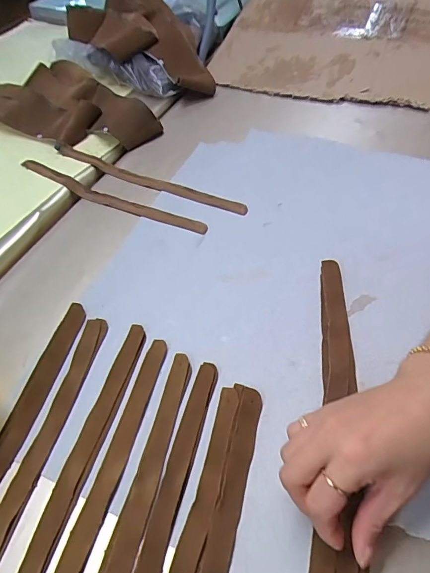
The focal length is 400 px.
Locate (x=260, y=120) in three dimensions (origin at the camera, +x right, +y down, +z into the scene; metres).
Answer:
(0.071, -0.259, 0.621)

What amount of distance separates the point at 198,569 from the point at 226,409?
118 millimetres

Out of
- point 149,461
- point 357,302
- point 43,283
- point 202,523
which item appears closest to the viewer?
point 202,523

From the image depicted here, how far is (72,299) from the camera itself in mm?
445

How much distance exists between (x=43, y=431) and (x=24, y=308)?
15.2 centimetres

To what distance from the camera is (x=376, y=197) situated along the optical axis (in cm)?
50.9

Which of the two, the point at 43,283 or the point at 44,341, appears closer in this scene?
the point at 44,341

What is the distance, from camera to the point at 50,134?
0.619m

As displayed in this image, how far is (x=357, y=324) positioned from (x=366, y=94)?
421 mm

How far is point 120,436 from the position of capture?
13.73 inches

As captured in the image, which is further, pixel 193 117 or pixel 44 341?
pixel 193 117

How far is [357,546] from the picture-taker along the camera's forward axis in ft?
0.859

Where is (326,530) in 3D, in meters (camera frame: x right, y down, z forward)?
(0.071, 0.156, 0.254)

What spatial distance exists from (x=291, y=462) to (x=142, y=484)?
127mm

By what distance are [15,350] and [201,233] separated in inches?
9.65

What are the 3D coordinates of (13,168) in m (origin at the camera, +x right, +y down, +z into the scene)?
(-0.302, -0.176, 0.595)

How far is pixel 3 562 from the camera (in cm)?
29.7

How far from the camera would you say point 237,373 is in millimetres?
377

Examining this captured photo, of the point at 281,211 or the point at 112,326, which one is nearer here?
the point at 112,326

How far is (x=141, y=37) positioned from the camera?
0.673 m

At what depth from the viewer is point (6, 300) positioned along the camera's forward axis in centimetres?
46.1

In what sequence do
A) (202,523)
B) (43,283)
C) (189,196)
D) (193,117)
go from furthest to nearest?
(193,117) > (189,196) > (43,283) > (202,523)

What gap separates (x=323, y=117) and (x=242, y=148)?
0.143 metres
